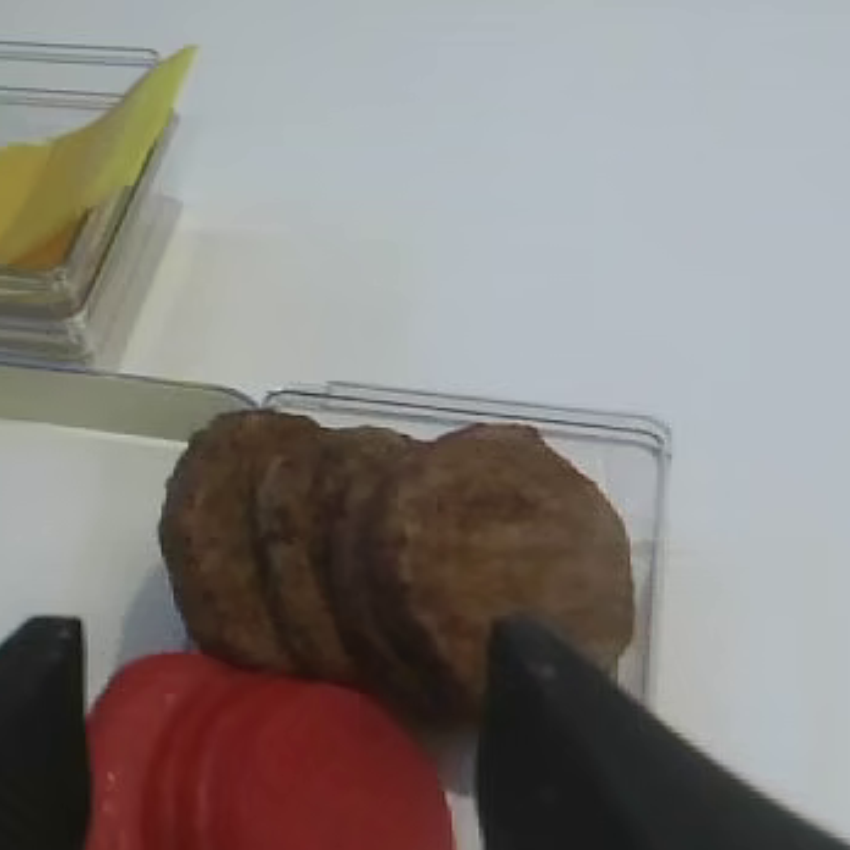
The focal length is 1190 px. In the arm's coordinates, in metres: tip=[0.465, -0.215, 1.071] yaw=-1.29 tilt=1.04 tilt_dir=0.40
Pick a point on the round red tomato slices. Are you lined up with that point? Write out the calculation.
Round red tomato slices: at (284, 829)
Going straight down, the gripper lands: below the image
Error right in the image ≈ -0.036 m
Error up in the image ≈ 0.057 m
Image right, in the arm's axes = (cos(yaw), sin(yaw)) = (cos(-1.29), sin(-1.29)) = (0.277, -0.961)
Image up, in the arm's axes = (-sin(yaw), cos(yaw)) = (0.961, 0.277)
Move = error right * image right + error up * image up = -0.036 * (0.277, -0.961) + 0.057 * (0.961, 0.277) = (0.045, 0.050) m
Target = tip + move = (0.465, -0.215) + (0.045, 0.050) = (0.510, -0.165) m
Distance to move = sqrt(0.045^2 + 0.050^2) = 0.067 m
Lined up (within 0.02 m)? 0.067 >= 0.02, so no
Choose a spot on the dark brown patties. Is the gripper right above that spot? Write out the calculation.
Dark brown patties: at (401, 538)
Going straight down, the gripper lands: below the image
Error right in the image ≈ 0.000 m
Error up in the image ≈ 0.133 m
Image right, in the arm's axes = (cos(yaw), sin(yaw)) = (cos(-1.29), sin(-1.29)) = (0.277, -0.961)
Image up, in the arm's axes = (-sin(yaw), cos(yaw)) = (0.961, 0.277)
Move = error right * image right + error up * image up = 0.000 * (0.277, -0.961) + 0.133 * (0.961, 0.277) = (0.128, 0.037) m
Target = tip + move = (0.465, -0.215) + (0.128, 0.037) = (0.593, -0.178) m
Distance to move = sqrt(0.128^2 + 0.037^2) = 0.133 m
Lined up (within 0.02 m)? 0.133 >= 0.02, so no
